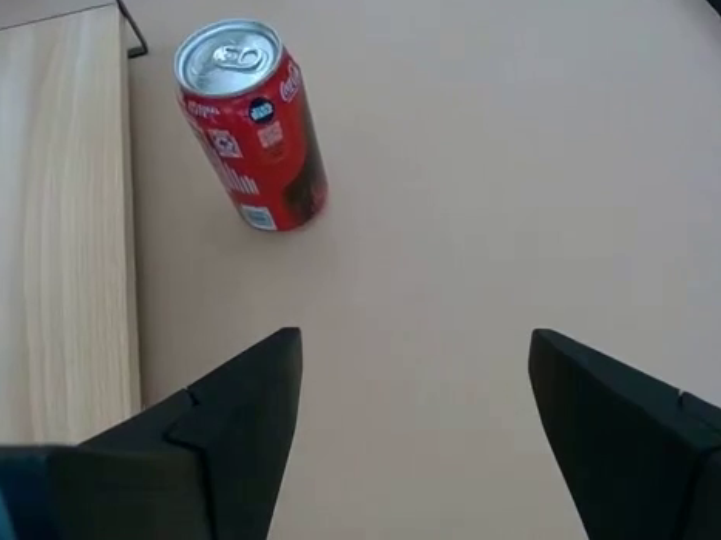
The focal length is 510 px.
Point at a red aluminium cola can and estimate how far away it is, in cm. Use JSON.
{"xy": [244, 97], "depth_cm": 23.4}
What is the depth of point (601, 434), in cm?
8.0
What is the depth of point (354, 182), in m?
0.351
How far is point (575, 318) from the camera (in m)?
0.291
